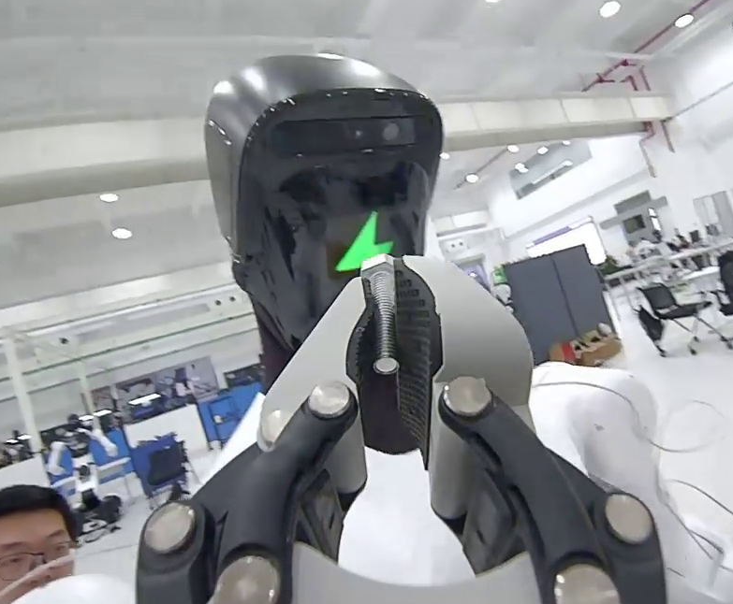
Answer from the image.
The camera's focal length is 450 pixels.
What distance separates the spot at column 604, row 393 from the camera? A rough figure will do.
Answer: 41 centimetres.
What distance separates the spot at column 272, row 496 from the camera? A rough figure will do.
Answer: 7 centimetres.
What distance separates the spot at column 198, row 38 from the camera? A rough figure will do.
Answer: 414 centimetres.
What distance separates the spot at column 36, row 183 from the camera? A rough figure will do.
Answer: 445 centimetres.
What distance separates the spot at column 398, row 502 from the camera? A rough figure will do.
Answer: 29 centimetres.
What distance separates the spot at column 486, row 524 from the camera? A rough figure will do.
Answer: 8 centimetres.
